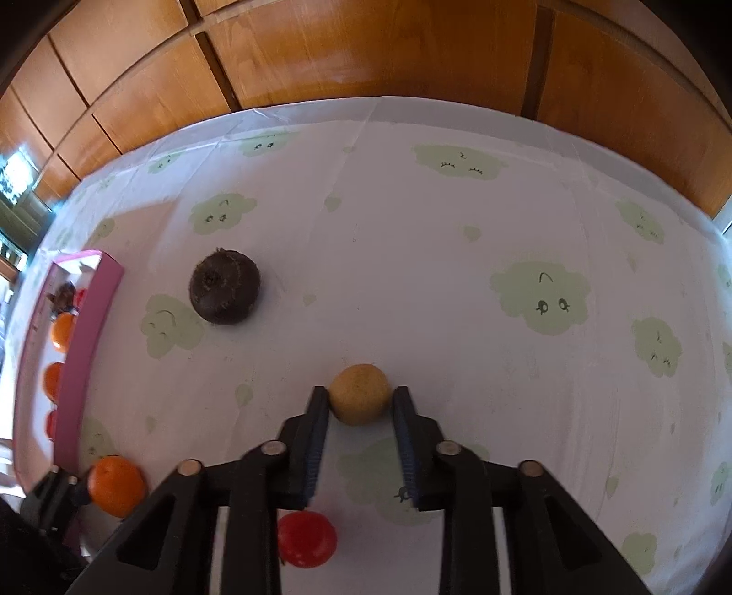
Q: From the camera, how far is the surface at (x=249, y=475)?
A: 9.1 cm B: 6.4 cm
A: B: 6.4 cm
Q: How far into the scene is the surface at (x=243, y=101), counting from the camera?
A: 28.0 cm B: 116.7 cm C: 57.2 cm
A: A: 28.0 cm
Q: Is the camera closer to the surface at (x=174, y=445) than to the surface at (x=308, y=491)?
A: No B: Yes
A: A: No
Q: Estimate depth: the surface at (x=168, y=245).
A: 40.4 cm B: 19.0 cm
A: B: 19.0 cm
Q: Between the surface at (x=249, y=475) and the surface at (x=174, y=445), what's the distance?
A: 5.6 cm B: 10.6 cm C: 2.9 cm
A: B: 10.6 cm
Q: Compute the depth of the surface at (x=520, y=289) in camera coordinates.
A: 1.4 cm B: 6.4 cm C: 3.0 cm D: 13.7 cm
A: D: 13.7 cm
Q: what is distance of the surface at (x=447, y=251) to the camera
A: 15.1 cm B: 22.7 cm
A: A: 15.1 cm
